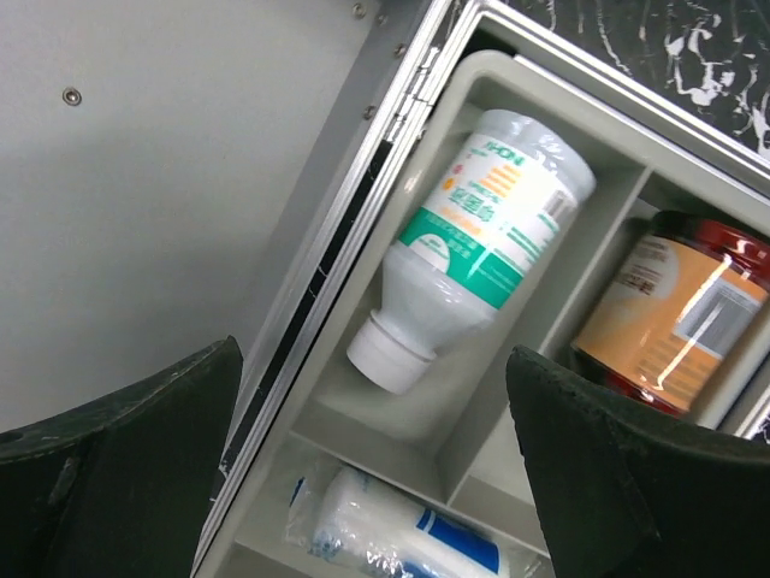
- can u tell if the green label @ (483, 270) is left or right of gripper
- Right
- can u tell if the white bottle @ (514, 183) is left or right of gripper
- Right
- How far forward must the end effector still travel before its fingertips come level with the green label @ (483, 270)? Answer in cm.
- Approximately 2.2 cm
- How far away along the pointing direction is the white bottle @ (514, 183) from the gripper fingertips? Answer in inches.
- Approximately 1.6 in
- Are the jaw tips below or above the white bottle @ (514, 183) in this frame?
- Below
